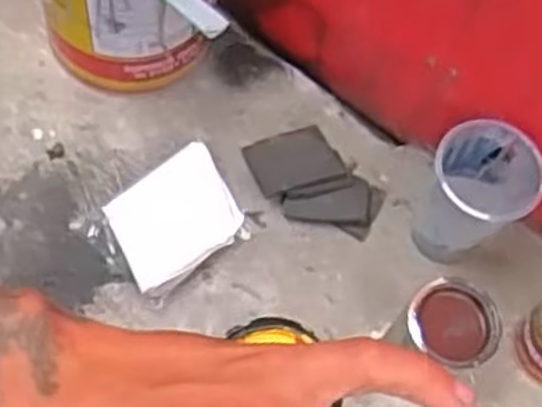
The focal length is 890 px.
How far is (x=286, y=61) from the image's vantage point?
892 millimetres

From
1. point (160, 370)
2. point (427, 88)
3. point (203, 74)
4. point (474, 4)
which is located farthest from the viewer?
point (203, 74)

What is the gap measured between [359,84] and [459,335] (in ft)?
0.902

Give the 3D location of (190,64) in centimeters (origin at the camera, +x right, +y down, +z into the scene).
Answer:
(-7.7, -13.3, 84.9)

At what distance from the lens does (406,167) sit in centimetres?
85.0

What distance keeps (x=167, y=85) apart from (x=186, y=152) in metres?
0.086

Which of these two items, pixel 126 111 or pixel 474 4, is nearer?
pixel 474 4

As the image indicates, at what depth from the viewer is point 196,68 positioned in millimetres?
858

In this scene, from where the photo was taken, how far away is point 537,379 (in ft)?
2.511

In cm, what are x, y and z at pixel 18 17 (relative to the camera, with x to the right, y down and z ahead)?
(-24.8, -18.3, 86.5)

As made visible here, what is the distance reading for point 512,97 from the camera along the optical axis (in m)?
0.726

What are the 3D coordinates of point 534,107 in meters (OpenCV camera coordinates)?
(0.212, -0.077, 0.719)

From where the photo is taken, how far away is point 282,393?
0.859 ft

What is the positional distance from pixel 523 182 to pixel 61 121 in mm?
418

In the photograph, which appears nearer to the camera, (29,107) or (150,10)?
(150,10)

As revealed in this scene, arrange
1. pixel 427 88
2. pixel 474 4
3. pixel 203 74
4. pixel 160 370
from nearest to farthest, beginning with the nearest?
pixel 160 370, pixel 474 4, pixel 427 88, pixel 203 74

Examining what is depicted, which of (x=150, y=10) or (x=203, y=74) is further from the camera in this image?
(x=203, y=74)

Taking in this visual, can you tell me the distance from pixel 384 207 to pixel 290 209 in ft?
0.288

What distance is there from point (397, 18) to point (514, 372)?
321mm

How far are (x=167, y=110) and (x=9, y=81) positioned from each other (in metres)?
0.153

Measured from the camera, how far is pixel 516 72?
0.705m

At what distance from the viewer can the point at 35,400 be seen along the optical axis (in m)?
0.262

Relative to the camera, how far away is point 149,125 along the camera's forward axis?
2.727ft
